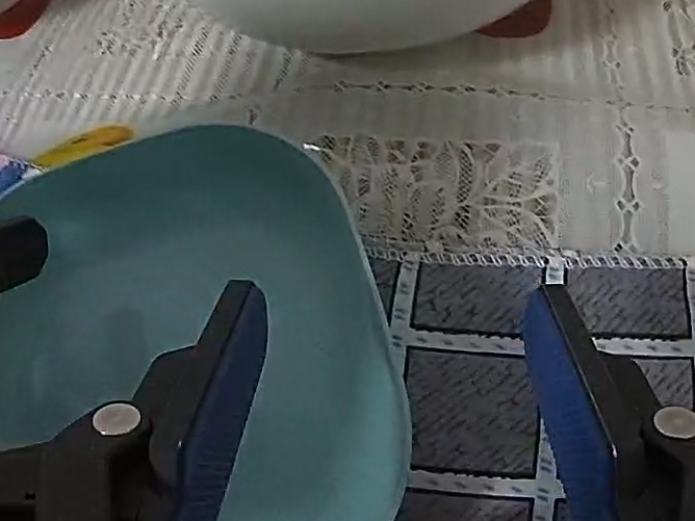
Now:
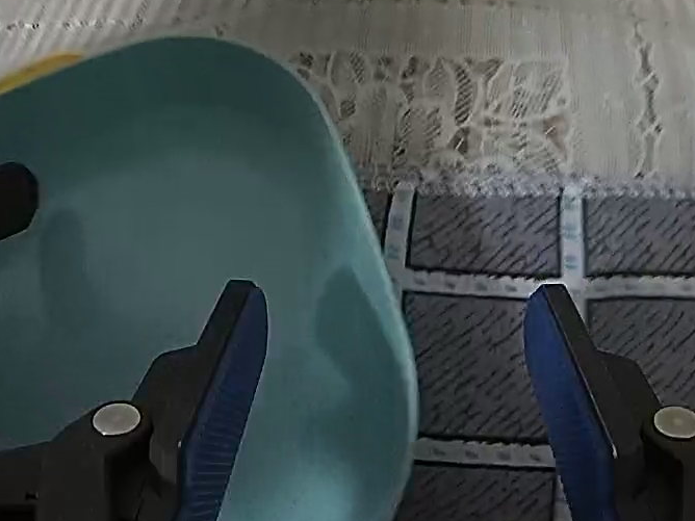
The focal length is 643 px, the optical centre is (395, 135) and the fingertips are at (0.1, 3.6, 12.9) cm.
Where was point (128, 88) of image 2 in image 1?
[168, 166]
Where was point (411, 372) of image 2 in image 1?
[408, 411]
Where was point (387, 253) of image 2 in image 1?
[394, 313]
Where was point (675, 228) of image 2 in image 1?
[646, 295]
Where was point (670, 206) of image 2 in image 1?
[643, 275]
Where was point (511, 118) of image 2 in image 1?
[506, 197]
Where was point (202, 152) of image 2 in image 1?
[238, 224]
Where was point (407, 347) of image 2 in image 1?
[406, 391]
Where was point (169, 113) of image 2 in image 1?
[210, 190]
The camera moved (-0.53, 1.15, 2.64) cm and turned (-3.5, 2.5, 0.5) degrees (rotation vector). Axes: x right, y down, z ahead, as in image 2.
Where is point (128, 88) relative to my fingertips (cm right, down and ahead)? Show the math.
In image 1: (168, 166)
Lens distortion: too large to triangulate
Depth ≈ 16.1 cm
Right of the camera ≈ -7.1 cm
Down from the camera ≈ -1.3 cm
From the fingertips = (right, down, depth) - fingertips = (-7.1, -1.3, 16.1) - (0.1, 3.6, 12.9) = (-7.2, -4.9, 3.2) cm
Between the fingers? no
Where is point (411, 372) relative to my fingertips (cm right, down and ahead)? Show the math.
In image 1: (408, 411)
Lens distortion: noticeable, but triangulation still works here
Without the rotation = (408, 411) rotated by (3.5, -2.5, -0.5) degrees = (382, 366)
Shift in x = 382 - 411 = -29 px
Pixels from centre = 382 - 395 = -13 px
Depth = (focal length · move right - pixels from centre · move ahead) / shift = (643 · (-0.53) - (-13) · 2.64) / (-29) = (-340.79 - (-34.32)) / (-29) = -306.47 / (-29) = 10.6 cm
Right of the camera ≈ 0.3 cm
Down from the camera ≈ 4.1 cm
From the fingertips = (right, down, depth) - fingertips = (0.3, 4.1, 10.6) - (0.1, 3.6, 12.9) = (0.2, 0.5, -2.3) cm
Between the fingers? yes
